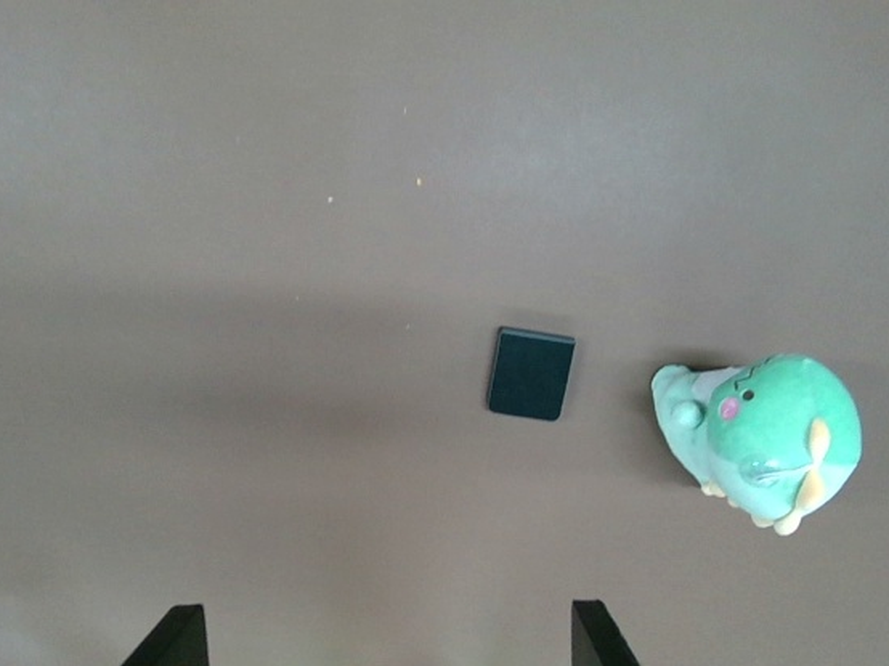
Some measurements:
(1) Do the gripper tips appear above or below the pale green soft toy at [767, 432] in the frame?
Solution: In the frame, the gripper tips are below the pale green soft toy at [767, 432].
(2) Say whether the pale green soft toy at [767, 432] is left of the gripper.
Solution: no
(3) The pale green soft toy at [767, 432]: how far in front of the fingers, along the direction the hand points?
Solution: Around 272 mm forward.
